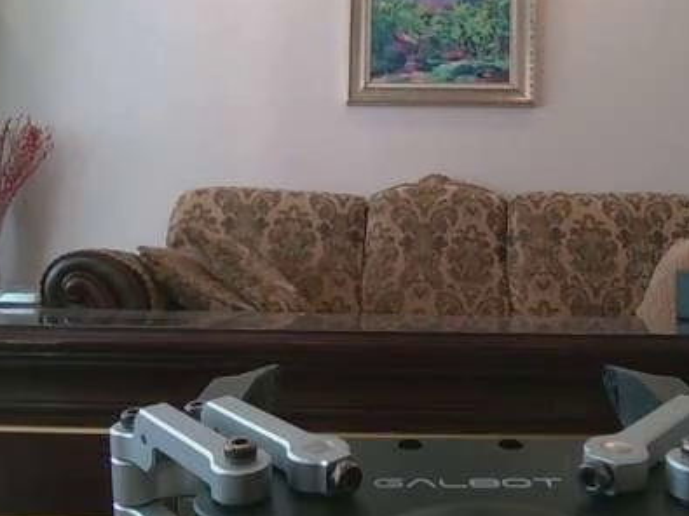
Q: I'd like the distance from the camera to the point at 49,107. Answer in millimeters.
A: Around 3000 millimeters.
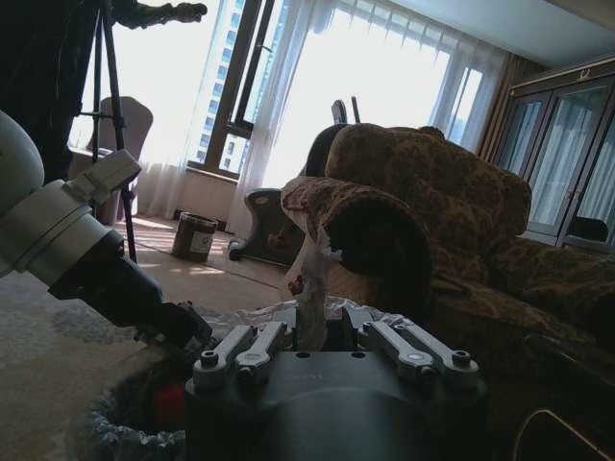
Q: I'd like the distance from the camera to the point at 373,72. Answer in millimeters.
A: Around 3310 millimeters.
